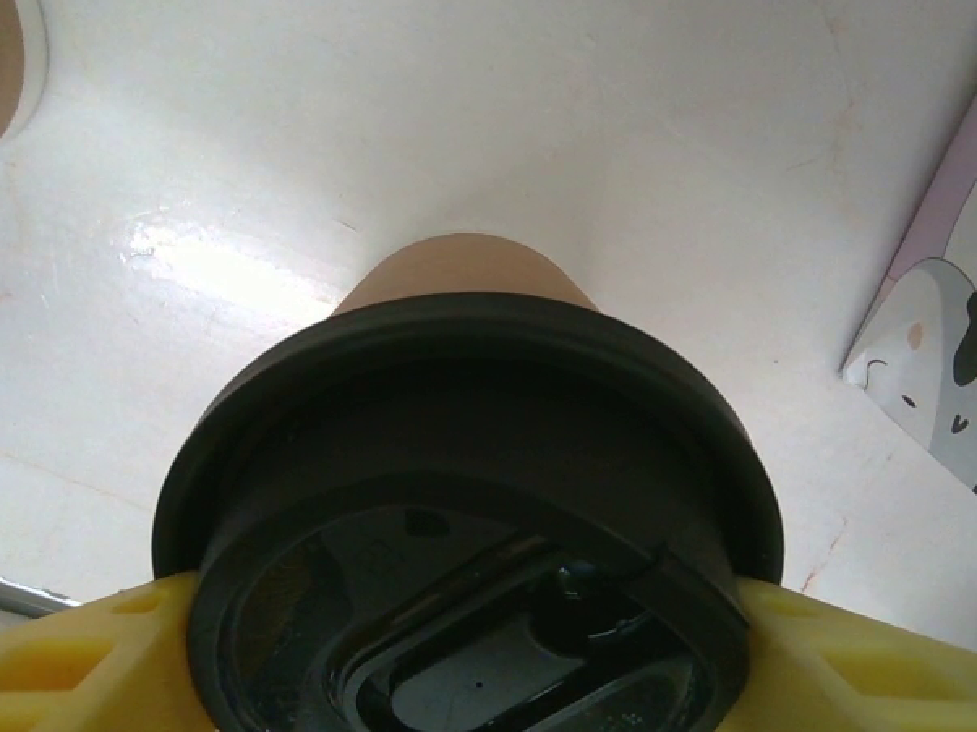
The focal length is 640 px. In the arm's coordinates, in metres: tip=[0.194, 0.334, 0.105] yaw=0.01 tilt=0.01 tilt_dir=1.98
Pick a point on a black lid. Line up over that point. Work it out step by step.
Black lid: at (469, 559)
Going straight down, the gripper lands at: (466, 609)
Error right in the image ≈ -0.001 m
Error up in the image ≈ 0.022 m
Image right, in the arm's axes = (cos(yaw), sin(yaw)) = (cos(0.01), sin(0.01)) = (1.000, 0.010)
Image up, in the arm's axes = (-sin(yaw), cos(yaw)) = (-0.010, 1.000)
Move = error right * image right + error up * image up = -0.001 * (1.000, 0.010) + 0.022 * (-0.010, 1.000) = (-0.001, 0.022) m
Goal = tip + move = (0.194, 0.334) + (-0.001, 0.022) = (0.193, 0.356) m
Length of the move = sqrt((-0.001)^2 + 0.022^2) = 0.022 m
Lined up to begin with (within 0.02 m)? 0.022 >= 0.02, so no
